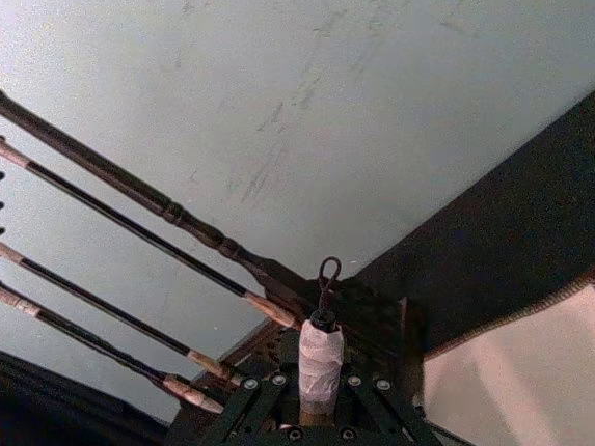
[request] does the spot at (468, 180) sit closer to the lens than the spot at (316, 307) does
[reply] no
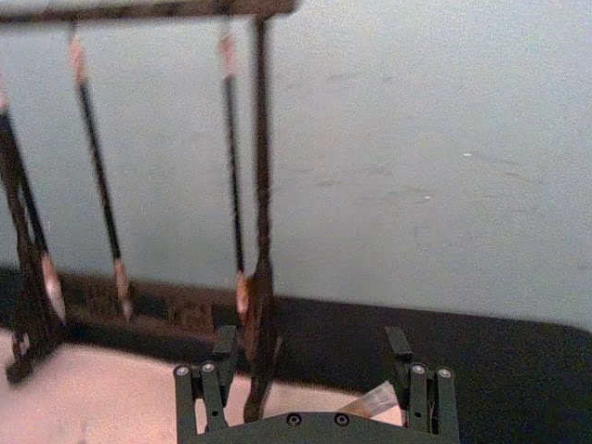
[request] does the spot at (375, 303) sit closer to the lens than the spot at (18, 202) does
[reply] no
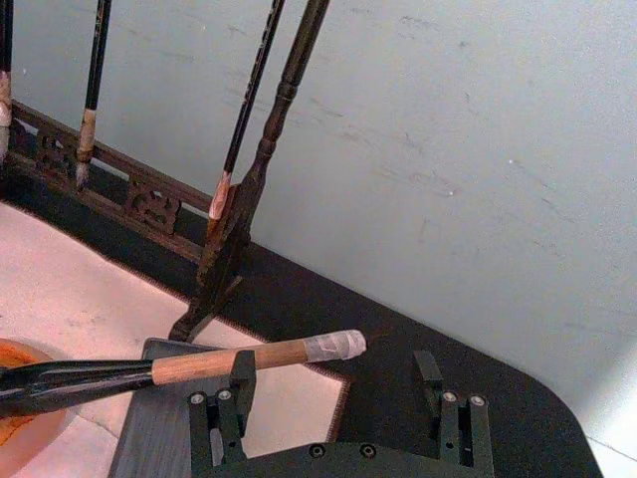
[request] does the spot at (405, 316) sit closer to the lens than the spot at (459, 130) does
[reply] no
